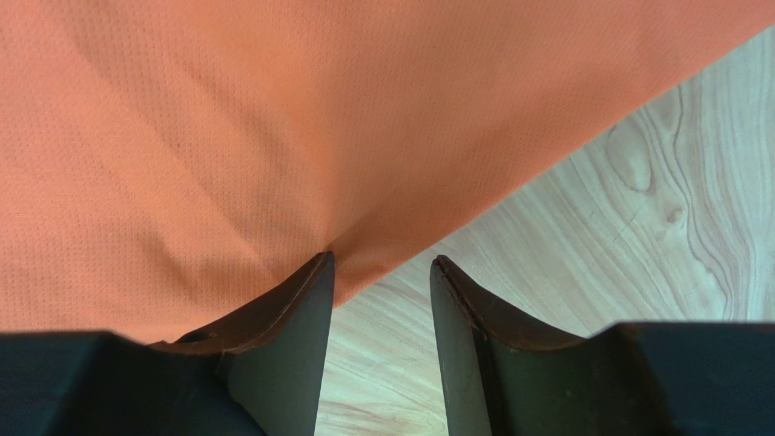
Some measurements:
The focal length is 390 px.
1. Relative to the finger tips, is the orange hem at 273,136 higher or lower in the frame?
higher
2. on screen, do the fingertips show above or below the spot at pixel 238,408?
above
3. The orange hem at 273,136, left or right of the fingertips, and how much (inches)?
left: 1.3 inches
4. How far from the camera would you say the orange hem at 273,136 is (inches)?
4.8 inches
